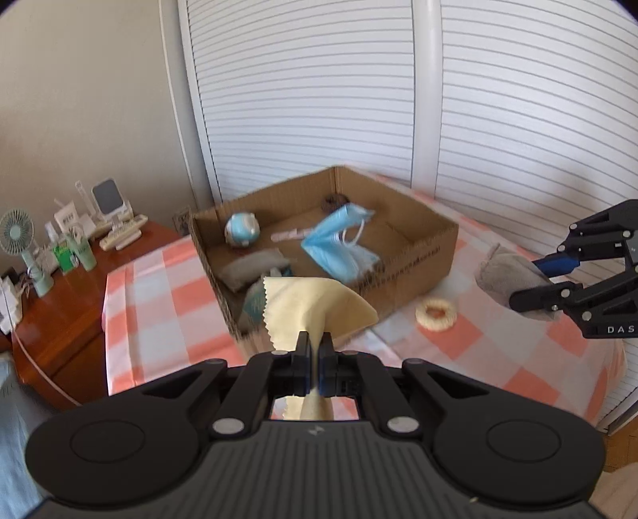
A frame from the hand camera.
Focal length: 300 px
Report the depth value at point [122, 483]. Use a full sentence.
From the lens, point [122, 483] is about 0.034 metres away.
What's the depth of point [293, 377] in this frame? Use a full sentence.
From the look of it, point [293, 377] is 0.098 metres from the camera.
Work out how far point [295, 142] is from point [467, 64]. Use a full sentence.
The vector from point [295, 142] to point [467, 64] has a length of 0.460 metres.
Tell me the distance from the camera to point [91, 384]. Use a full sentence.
In this image, the depth of point [91, 384] is roughly 0.442 metres.
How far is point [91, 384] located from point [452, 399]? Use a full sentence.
distance from point [91, 384] to point [452, 399] is roughly 0.652 metres
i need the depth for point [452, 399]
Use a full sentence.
From the lens, point [452, 399] is about 0.065 metres away.
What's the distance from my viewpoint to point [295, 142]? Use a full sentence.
The z-distance from the camera to point [295, 142] is 0.705 metres.
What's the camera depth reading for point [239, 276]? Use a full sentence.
In this image, the depth of point [239, 276] is roughly 0.324 metres.
